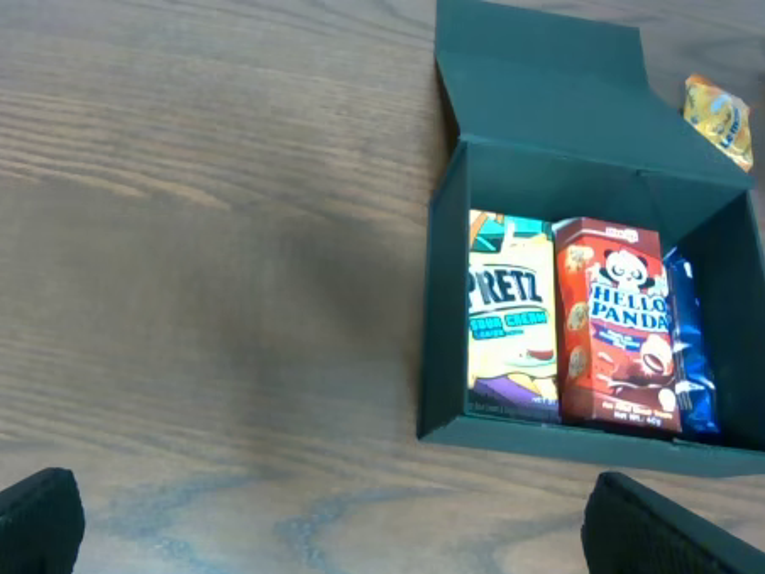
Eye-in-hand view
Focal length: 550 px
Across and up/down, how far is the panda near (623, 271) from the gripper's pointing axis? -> Right: 19.4 centimetres, down: 6.6 centimetres
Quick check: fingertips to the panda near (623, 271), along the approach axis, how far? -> 26.4 centimetres
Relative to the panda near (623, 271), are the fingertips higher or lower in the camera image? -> Lower
